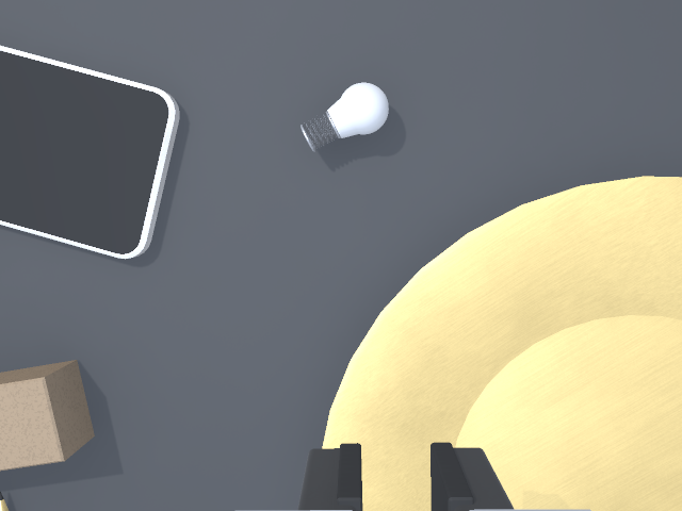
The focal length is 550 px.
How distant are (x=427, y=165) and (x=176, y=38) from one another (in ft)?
0.373

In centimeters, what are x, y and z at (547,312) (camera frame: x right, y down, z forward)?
(8.1, 2.2, 21.5)

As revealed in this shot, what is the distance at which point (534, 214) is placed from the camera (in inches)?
7.99

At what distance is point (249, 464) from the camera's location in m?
0.238

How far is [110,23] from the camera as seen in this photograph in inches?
8.75

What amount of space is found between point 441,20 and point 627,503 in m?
0.208

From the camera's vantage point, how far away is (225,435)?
9.34 inches

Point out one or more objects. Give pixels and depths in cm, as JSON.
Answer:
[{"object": "plate", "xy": [590, 355], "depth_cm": 21.9}, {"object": "bulb", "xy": [350, 115], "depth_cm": 20.3}, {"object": "phone", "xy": [26, 139], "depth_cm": 22.1}]

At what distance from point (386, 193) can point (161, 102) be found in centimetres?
9.6

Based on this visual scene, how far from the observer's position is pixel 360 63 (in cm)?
21.7

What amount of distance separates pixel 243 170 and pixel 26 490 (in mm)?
175

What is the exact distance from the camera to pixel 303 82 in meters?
0.219

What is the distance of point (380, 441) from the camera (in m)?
0.220

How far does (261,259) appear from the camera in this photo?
0.748 ft

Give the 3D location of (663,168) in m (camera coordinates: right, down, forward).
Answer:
(0.125, -0.034, 0.214)
